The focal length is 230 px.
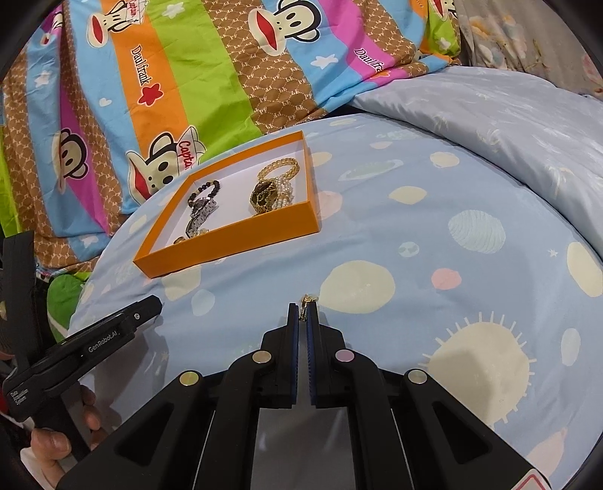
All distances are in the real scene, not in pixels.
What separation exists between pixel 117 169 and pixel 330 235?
1.942 ft

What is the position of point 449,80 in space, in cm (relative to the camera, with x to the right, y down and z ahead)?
(35.0, -41.6, 35.7)

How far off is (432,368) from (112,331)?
0.19 meters

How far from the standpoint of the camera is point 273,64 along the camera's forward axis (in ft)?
1.38

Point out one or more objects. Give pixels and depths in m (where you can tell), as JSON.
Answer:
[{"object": "small gold earring", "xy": [307, 301]}, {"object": "box", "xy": [233, 234], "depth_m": 0.191}]

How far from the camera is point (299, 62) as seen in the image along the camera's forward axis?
0.42 m

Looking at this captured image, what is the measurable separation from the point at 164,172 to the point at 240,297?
449mm

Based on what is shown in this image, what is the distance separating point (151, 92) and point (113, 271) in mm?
443

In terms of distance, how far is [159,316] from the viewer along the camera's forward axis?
18.5 cm

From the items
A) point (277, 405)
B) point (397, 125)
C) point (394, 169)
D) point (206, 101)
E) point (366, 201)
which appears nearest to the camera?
point (277, 405)

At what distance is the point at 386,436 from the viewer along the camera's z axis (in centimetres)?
4.3

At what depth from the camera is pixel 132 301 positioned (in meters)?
0.22

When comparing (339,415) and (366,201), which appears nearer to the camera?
(339,415)

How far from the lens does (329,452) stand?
8.4cm

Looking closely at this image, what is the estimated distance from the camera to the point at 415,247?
14.9cm

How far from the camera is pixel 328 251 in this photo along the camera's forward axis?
0.17m

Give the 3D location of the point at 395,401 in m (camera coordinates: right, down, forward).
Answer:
(0.031, 0.051, 0.064)

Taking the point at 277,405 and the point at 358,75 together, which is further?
the point at 358,75
